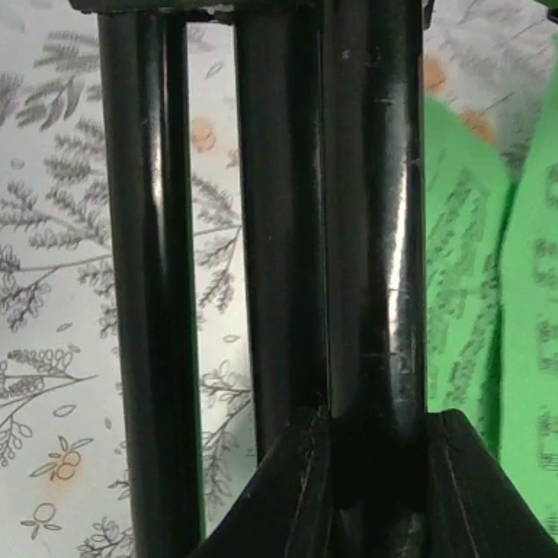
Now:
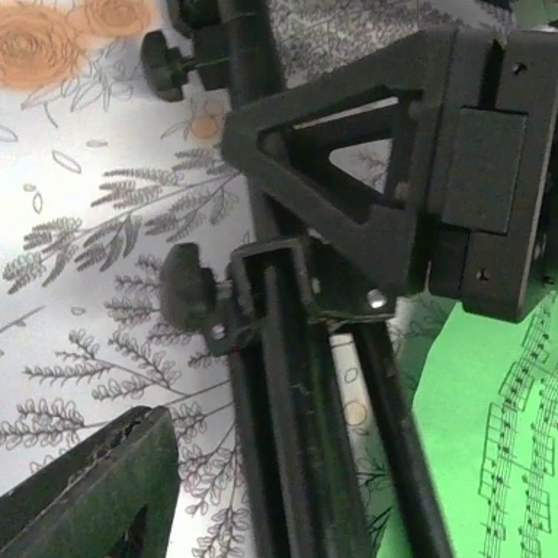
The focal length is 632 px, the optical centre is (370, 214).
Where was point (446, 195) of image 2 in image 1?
moved
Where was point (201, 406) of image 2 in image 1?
hidden
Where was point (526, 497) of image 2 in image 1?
hidden
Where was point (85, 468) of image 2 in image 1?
on the gripper
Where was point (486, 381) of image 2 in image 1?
hidden
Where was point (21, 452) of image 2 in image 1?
out of view
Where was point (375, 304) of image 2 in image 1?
moved
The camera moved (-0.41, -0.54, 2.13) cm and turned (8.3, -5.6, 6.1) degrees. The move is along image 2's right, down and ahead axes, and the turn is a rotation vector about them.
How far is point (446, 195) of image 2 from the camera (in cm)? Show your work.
In image 1: it moved, so can't triangulate
Depth by eye: about 14.3 cm
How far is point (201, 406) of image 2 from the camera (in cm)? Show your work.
In image 1: hidden, so can't triangulate
Depth by eye: about 21.1 cm
